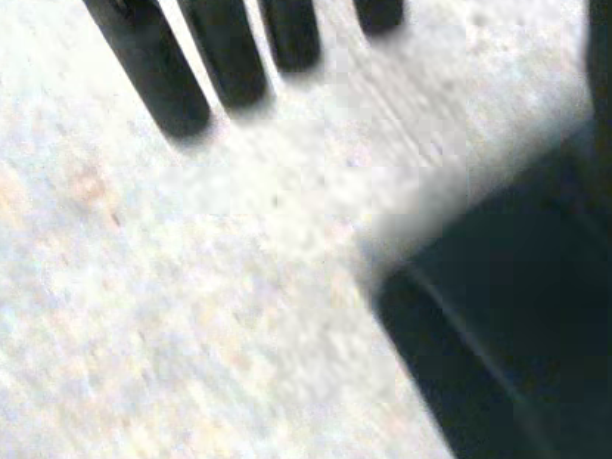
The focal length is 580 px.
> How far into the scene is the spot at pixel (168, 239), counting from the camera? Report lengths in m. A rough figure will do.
0.47 m
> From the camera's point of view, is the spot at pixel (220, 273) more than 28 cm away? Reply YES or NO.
YES
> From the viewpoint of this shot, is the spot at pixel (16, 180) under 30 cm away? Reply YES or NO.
NO
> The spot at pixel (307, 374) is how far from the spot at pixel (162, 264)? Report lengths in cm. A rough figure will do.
14 cm
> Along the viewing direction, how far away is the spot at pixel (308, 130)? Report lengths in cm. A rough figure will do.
49 cm
